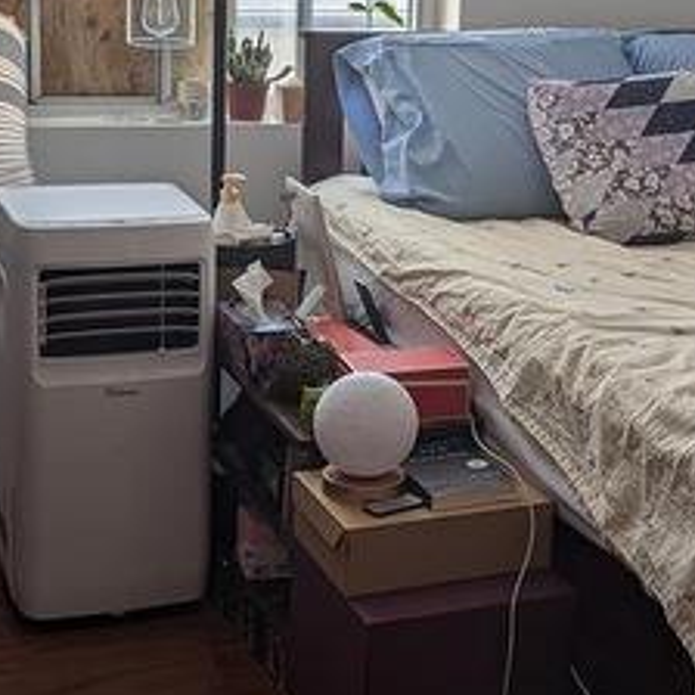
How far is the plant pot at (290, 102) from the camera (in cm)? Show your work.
Endpoints: (290, 75), (294, 124)
Actual size ≈ 10.2 cm
Size in the image = √((294 − 290)² + (124 − 75)²) = 49 px
Focal length ≈ 1470 px
Depth = focal length × actual size ÷ size in the image = 1470 × 10.2 ÷ 49 = 306.0 cm
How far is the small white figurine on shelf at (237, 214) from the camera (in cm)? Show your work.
Endpoints: (236, 172), (236, 245)
Actual size ≈ 13.6 cm
Size in the image = 245 − 172 = 73 px
Depth = focal length × actual size ÷ size in the image = 1470 × 13.6 ÷ 73 = 273.9 cm
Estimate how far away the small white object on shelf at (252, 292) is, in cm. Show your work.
Endpoints: (258, 260), (258, 323)
Actual size ≈ 11.0 cm
Size in the image = 323 − 260 = 63 px
Depth = focal length × actual size ÷ size in the image = 1470 × 11.0 ÷ 63 = 256.7 cm
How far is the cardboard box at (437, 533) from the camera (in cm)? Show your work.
Endpoints: (291, 529), (550, 547)
Actual size ≈ 36.1 cm
Size in the image = √((550 − 291)² + (547 − 529)²) = 260 px
Depth = focal length × actual size ÷ size in the image = 1470 × 36.1 ÷ 260 = 204.1 cm
